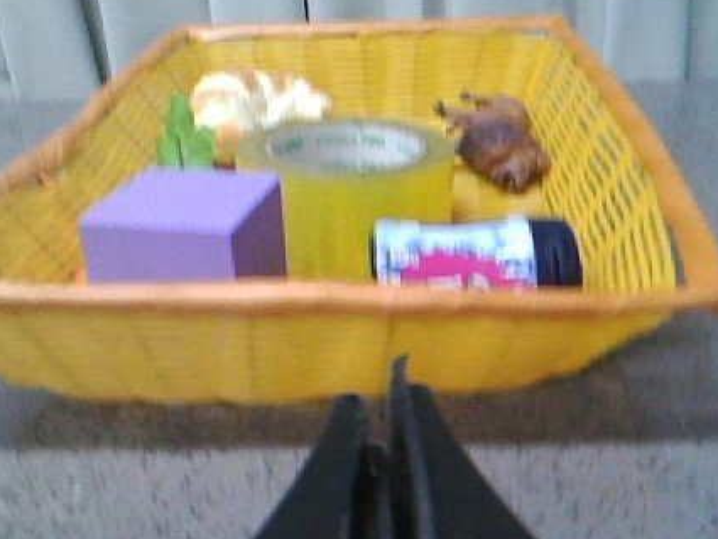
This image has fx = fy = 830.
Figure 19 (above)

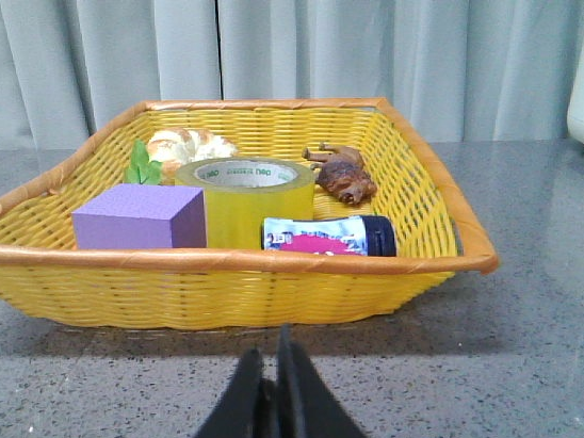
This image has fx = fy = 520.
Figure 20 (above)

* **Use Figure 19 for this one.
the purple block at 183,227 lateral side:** Left.
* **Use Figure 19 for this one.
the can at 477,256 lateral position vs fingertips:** 4 cm to the right.
